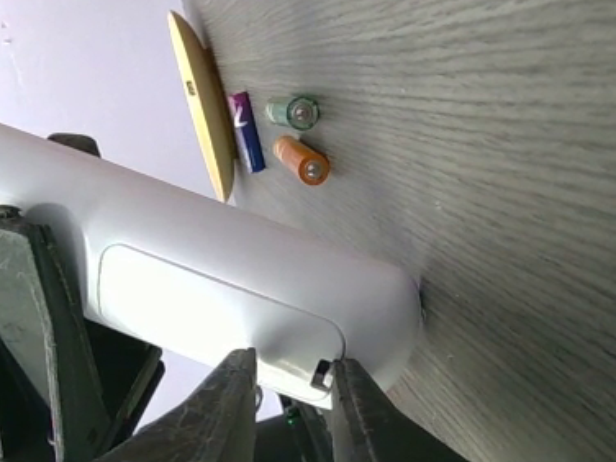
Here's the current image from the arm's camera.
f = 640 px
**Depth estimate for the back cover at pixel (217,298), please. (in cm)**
14.4

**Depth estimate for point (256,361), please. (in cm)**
14.4

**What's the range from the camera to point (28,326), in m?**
0.158

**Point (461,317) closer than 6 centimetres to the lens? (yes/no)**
no

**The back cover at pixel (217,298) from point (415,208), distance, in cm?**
4.8

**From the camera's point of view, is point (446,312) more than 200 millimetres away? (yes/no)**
no

